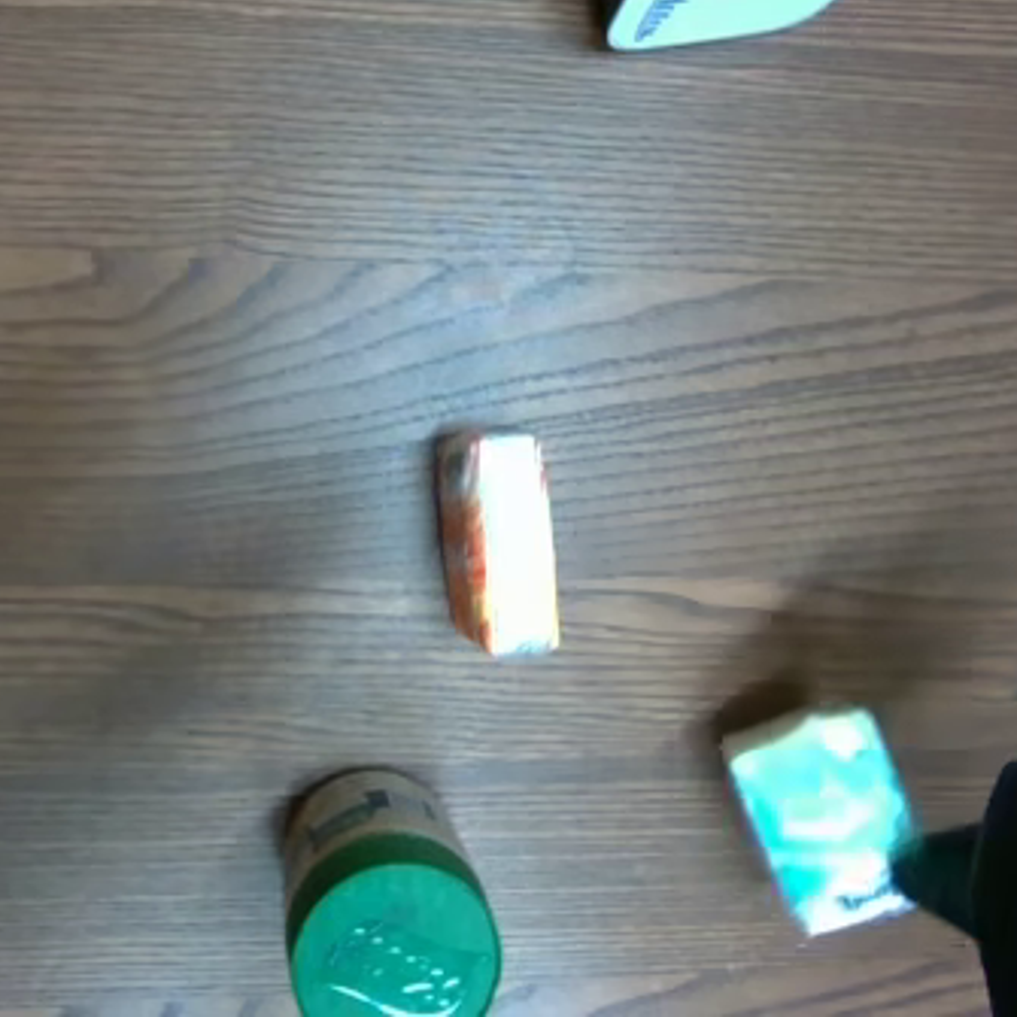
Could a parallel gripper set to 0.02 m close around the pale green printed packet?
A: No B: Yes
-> A
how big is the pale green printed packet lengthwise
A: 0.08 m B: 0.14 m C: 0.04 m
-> A
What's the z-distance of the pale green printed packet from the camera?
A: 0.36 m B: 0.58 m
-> A
